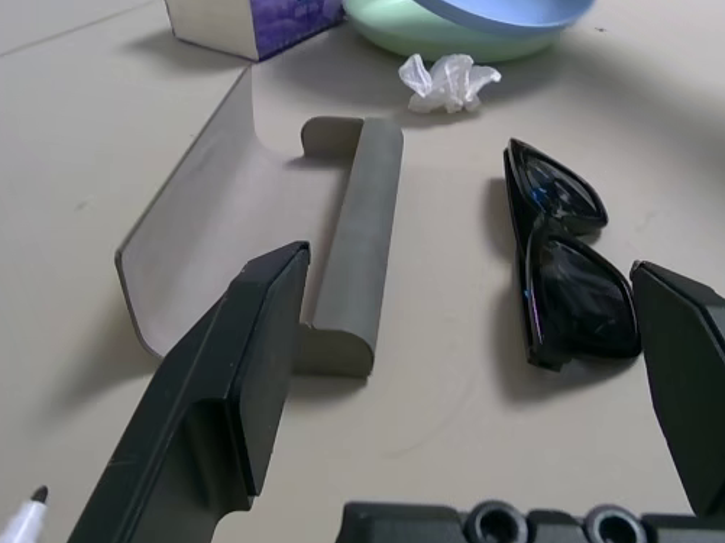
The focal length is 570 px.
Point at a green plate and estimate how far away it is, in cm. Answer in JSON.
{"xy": [384, 12], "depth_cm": 48.6}
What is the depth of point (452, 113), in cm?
37.7
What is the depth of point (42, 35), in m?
0.454
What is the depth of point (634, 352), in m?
0.228
